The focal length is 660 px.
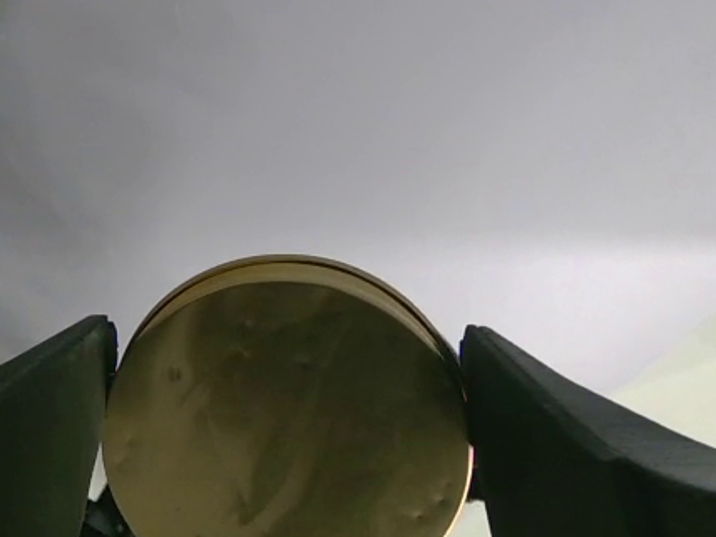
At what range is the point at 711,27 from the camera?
2.235ft

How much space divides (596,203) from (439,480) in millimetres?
683

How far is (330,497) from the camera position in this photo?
13.9 centimetres

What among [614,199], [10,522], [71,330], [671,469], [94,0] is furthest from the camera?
[614,199]

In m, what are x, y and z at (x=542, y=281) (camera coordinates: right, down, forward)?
(0.222, 0.016, 0.804)

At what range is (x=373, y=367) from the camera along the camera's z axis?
0.134 m

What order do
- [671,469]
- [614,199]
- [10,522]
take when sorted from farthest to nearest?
[614,199] > [10,522] > [671,469]

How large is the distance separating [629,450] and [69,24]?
2.403 ft

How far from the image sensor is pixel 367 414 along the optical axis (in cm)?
13.6

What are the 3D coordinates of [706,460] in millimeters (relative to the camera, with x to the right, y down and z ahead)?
(40, 22, 77)

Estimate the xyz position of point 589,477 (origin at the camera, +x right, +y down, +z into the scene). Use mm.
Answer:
(29, 26, 84)

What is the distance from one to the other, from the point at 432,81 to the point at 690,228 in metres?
0.349

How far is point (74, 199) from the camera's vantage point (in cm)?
75.0

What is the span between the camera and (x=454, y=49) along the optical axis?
687 millimetres

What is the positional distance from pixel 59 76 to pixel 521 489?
0.721 meters

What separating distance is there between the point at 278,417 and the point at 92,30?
661 millimetres

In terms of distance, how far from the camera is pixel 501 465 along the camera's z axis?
12.1 centimetres

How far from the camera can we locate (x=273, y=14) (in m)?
0.668

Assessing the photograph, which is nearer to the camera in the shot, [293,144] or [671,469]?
[671,469]

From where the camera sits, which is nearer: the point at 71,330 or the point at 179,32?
the point at 71,330

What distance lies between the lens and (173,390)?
5.28 inches

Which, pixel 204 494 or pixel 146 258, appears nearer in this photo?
pixel 204 494

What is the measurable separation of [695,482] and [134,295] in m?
0.802
